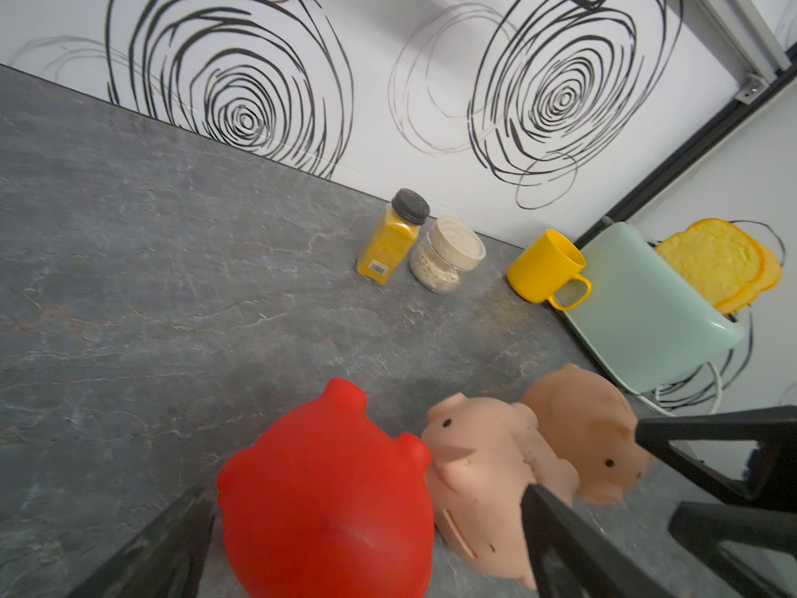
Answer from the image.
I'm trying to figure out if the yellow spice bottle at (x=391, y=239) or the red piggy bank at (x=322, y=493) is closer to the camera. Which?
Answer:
red piggy bank
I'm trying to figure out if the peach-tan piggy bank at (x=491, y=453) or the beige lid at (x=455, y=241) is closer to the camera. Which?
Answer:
peach-tan piggy bank
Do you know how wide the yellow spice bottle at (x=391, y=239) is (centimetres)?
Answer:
4.5
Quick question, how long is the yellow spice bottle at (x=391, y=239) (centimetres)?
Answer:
10.7
